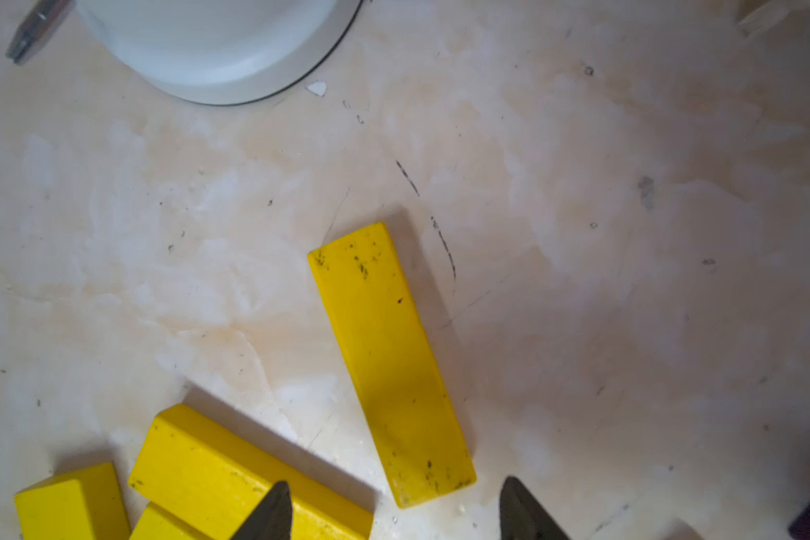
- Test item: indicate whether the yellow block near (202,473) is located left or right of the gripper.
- left
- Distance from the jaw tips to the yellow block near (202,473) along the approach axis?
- 2.8 cm
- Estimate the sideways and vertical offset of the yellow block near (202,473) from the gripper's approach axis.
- 7.0 cm to the left, then 2.1 cm down
